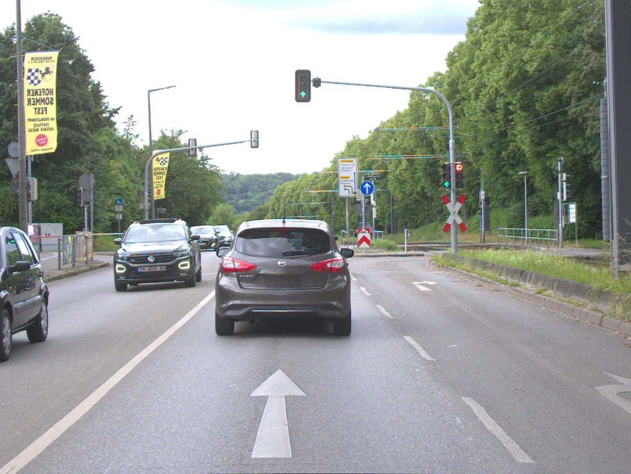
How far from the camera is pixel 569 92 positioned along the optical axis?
68987 millimetres

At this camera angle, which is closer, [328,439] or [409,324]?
[328,439]

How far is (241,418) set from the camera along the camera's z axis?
10.3m

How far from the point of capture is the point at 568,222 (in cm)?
7337

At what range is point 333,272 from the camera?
657 inches

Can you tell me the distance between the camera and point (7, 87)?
223ft

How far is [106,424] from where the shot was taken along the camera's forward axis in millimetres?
9992

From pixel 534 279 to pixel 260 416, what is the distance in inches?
754

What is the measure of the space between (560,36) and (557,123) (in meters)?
4.52

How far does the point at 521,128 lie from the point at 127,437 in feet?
237

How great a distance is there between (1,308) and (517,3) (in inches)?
2420

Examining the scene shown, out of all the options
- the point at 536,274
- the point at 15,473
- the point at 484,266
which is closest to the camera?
the point at 15,473

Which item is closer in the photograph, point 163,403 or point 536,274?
point 163,403

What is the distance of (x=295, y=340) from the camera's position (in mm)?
16878

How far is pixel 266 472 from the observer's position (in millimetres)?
8105

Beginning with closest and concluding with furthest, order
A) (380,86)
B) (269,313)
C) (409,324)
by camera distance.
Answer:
1. (269,313)
2. (409,324)
3. (380,86)

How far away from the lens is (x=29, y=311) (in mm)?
15822

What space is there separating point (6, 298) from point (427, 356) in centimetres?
481

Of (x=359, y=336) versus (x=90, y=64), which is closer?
(x=359, y=336)

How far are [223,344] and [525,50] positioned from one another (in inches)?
2232

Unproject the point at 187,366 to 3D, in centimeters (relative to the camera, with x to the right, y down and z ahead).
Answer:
(-132, 133, 1395)

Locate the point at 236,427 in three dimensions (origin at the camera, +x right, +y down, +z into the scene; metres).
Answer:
(-0.57, 1.37, 9.76)

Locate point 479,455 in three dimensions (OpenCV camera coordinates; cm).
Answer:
(105, 139, 864)
